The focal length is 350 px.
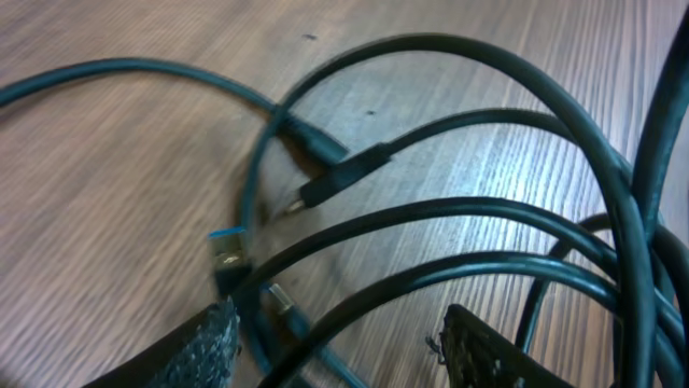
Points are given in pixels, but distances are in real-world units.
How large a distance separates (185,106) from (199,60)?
1.04 inches

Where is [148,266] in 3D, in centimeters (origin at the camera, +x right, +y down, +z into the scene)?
(-8.0, 2.9, 14.0)

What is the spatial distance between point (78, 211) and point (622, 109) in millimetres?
398

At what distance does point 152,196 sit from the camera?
0.15 metres

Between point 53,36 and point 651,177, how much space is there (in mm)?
218

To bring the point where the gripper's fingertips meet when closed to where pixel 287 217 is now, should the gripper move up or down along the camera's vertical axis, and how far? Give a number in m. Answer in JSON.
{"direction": "up", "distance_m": 0.023}

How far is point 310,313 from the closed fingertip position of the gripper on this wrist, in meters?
0.07

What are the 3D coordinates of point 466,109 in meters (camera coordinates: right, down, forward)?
(0.081, -0.057, 0.231)

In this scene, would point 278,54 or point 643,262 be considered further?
point 278,54

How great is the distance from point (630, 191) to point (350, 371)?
129 millimetres

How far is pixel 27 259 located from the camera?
0.13 meters

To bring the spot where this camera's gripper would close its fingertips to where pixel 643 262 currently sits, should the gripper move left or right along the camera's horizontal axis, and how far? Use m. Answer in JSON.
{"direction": "right", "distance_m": 0.066}

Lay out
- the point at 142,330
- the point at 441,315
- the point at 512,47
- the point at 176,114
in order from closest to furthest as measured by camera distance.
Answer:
1. the point at 142,330
2. the point at 176,114
3. the point at 441,315
4. the point at 512,47

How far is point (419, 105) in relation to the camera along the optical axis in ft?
0.71

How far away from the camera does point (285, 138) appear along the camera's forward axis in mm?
178

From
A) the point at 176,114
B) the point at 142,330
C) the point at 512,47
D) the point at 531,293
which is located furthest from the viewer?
the point at 512,47

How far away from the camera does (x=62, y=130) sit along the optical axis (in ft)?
0.47

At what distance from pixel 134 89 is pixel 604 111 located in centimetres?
34.5

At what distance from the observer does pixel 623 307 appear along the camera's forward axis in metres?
0.08

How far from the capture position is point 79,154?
142mm

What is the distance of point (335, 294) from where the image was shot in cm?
16.6

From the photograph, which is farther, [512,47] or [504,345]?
[512,47]

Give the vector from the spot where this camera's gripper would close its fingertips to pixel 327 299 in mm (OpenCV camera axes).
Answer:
(-7, 15, 69)

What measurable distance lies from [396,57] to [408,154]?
0.07m

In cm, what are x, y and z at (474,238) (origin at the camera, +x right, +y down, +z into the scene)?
(7.6, 2.6, 20.5)

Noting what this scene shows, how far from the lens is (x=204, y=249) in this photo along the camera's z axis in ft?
0.49

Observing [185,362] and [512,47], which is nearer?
[185,362]
